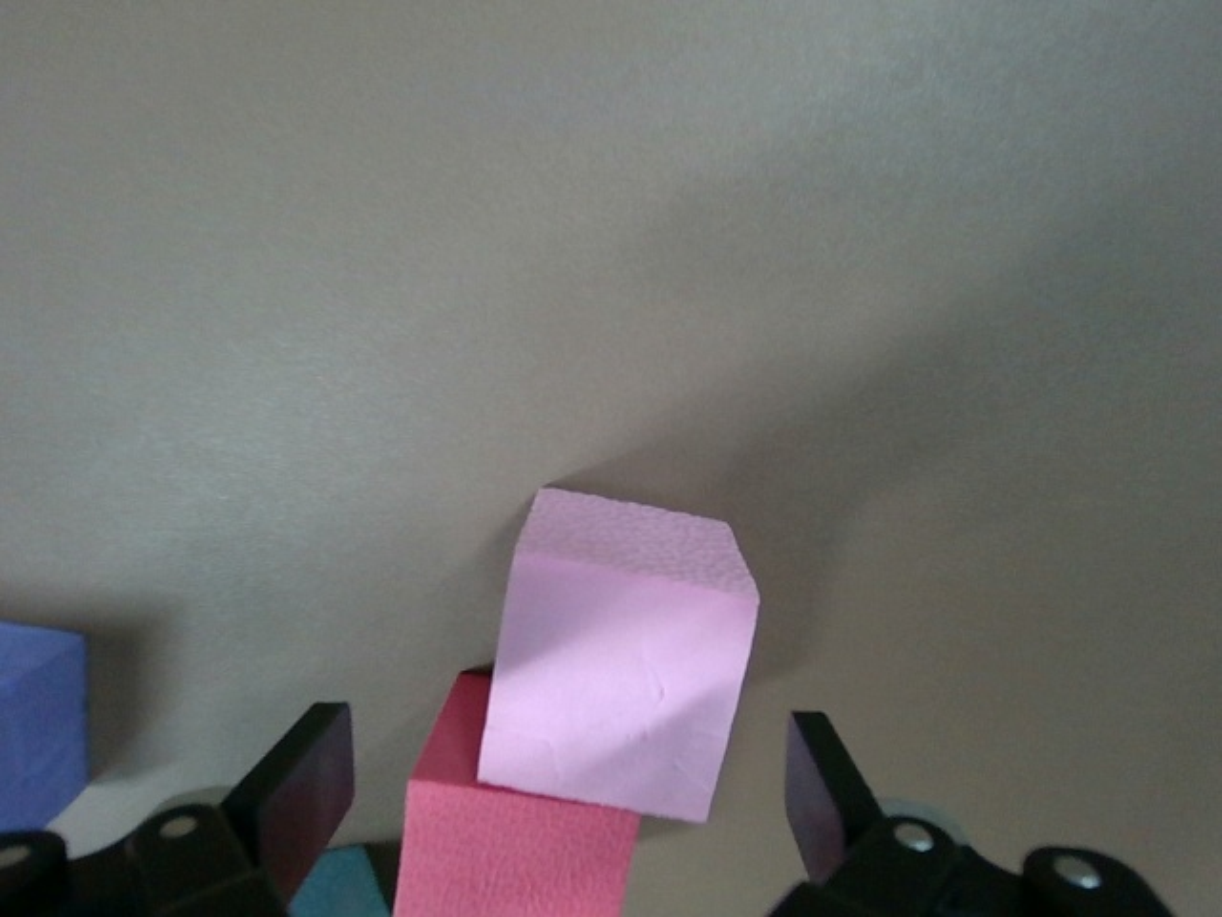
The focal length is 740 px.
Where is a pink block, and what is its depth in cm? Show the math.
Position in the image: (634, 600)
Endpoints: (501, 632), (741, 677)
Size in the image = √((741 − 501)² + (677 − 632)²) = 244 px
True size ≈ 5.8 cm
Depth = focal length × true size / size in the image = 740 × 5.8 / 244 = 17.6 cm
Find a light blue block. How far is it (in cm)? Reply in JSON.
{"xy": [340, 883], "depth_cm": 24.4}
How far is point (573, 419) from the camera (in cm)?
22.6
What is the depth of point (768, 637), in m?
0.24
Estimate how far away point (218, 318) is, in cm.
22.1
